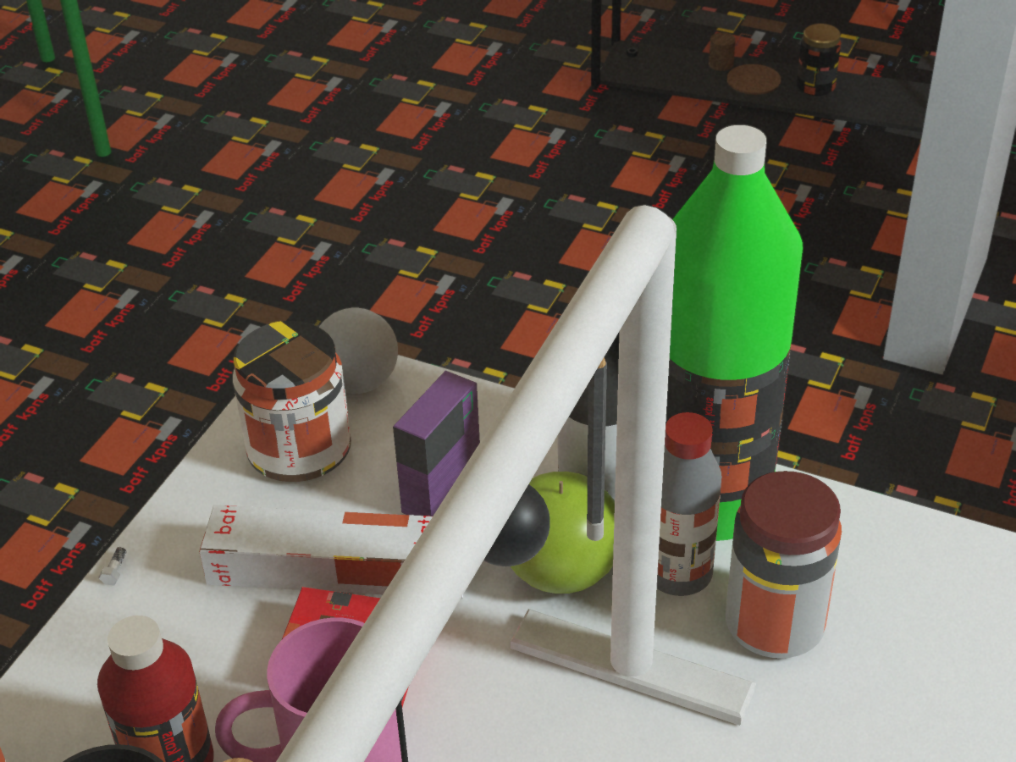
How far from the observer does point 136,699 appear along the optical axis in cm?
95.2

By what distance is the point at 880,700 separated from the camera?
3.457 feet

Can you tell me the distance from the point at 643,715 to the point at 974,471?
4.774 ft

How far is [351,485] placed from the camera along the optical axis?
1208 mm

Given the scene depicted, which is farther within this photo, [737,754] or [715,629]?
[715,629]

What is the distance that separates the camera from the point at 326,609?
1085 mm

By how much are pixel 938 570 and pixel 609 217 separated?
5.814 feet

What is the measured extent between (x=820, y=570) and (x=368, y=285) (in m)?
1.781

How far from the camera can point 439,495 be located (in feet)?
3.833

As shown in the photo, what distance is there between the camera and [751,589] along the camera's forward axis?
104.1cm

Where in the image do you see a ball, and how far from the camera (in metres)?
(362, 348), 1.237 metres

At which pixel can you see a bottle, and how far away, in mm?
(152, 694), 954 mm

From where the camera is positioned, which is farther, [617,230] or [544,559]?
[544,559]

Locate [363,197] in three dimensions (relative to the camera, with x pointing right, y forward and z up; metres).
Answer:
(-0.258, 2.912, 0.327)

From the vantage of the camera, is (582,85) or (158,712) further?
(582,85)

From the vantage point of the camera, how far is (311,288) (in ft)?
8.945

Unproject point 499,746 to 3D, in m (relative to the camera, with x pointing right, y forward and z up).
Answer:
(-0.005, 1.035, -0.232)

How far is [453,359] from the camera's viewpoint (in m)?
2.586

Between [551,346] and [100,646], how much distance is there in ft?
1.650
